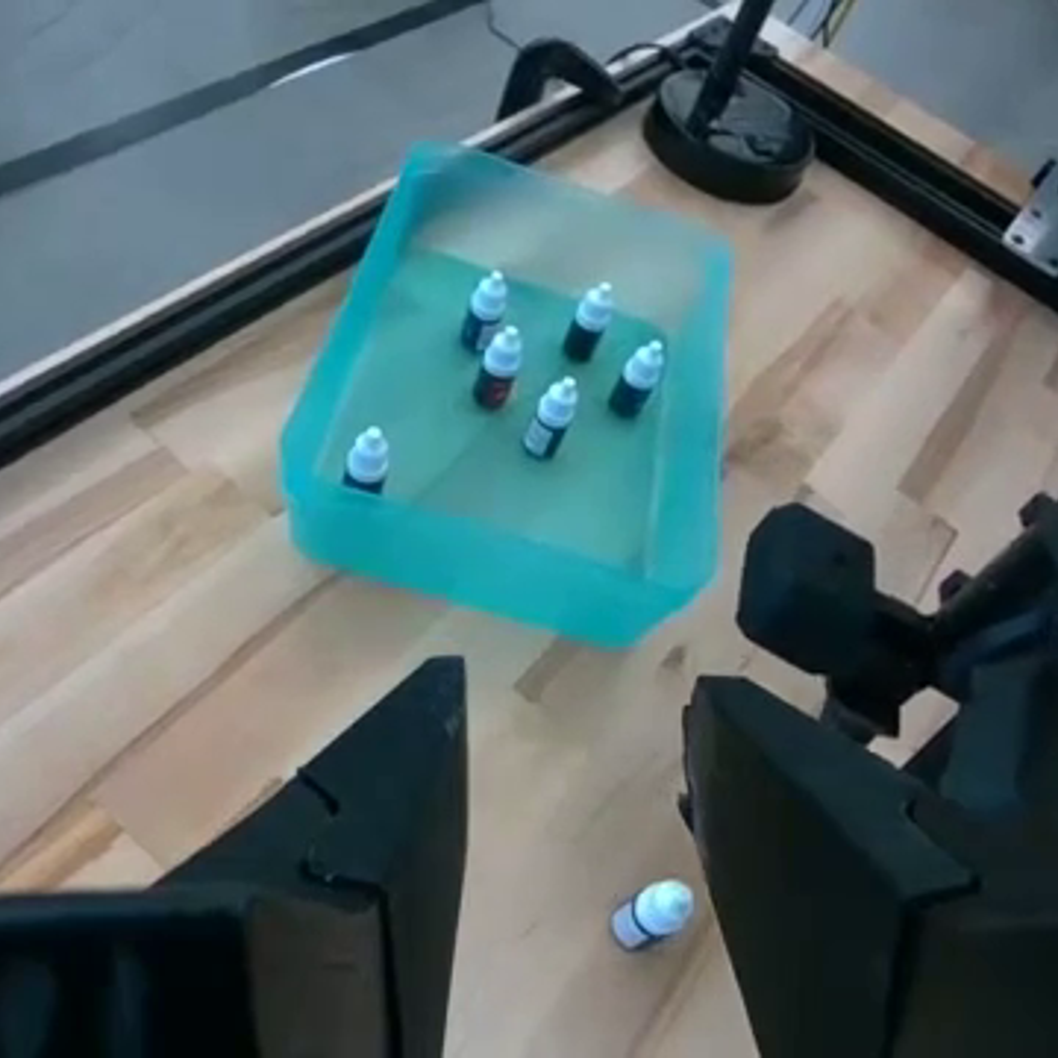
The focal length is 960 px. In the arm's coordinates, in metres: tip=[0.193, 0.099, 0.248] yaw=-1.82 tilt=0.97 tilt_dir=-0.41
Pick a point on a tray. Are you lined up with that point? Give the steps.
Tray: at (439, 530)
Going straight down, the gripper lands at: (360, 1022)
Offset right in the picture ≈ 0.010 m
Offset up in the picture ≈ 0.164 m
Picture right, in the arm's axes = (cos(yaw), sin(yaw)) = (cos(-1.82), sin(-1.82)) = (-0.247, -0.969)
Picture up, in the arm's axes = (-sin(yaw), cos(yaw)) = (0.969, -0.247)
Move = offset right * picture right + offset up * picture up = 0.010 * (-0.247, -0.969) + 0.164 * (0.969, -0.247) = (0.156, -0.050) m
Goal = tip + move = (0.193, 0.099) + (0.156, -0.050) = (0.349, 0.049) m
Length of the move = sqrt(0.156^2 + (-0.050)^2) = 0.164 m
Lined up (within 0.02 m)? 0.164 >= 0.02, so no
